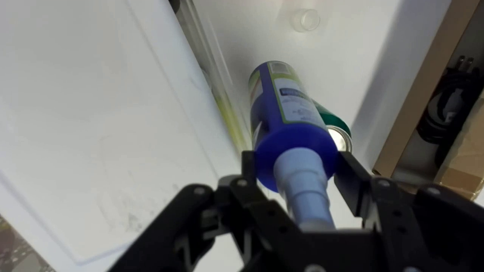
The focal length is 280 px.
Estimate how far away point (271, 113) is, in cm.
17.8
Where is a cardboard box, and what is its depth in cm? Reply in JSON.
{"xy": [419, 95], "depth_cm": 35.1}
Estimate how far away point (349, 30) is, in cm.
33.3
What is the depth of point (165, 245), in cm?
8.7
